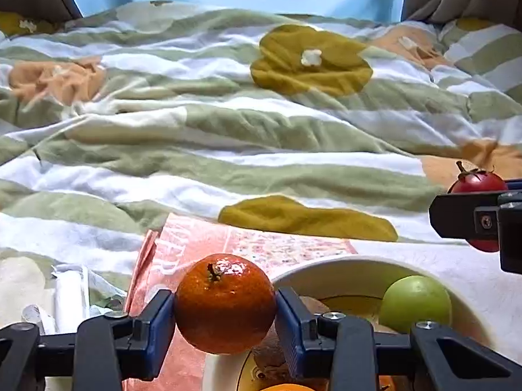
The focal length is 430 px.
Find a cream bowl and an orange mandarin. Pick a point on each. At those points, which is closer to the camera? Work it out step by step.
Cream bowl: at (354, 266), depth ~ 29.4 cm
Orange mandarin: at (224, 302), depth ~ 13.3 cm
Depths: 13.3 < 29.4
Closer to the camera: orange mandarin
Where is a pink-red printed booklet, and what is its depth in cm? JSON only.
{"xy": [170, 263], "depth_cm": 34.1}
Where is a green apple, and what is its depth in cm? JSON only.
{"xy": [416, 302], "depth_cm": 24.5}
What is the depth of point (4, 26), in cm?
108.5
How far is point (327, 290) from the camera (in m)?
0.298
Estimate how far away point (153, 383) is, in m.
0.266
